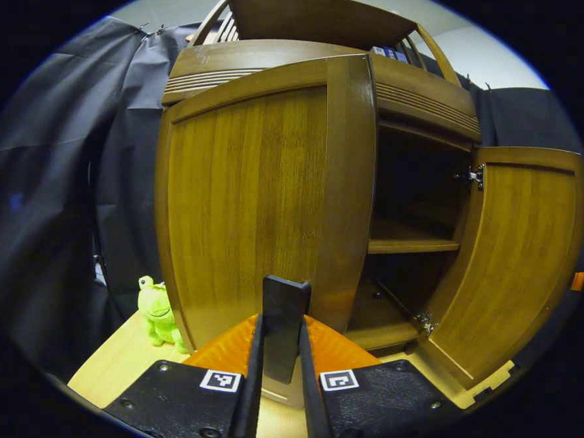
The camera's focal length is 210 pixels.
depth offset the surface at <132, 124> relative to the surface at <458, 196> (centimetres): 16.6
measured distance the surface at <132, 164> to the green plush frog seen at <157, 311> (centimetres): 51.2
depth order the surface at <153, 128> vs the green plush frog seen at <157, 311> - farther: surface at <153, 128>
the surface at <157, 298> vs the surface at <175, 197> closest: surface at <175, 197>
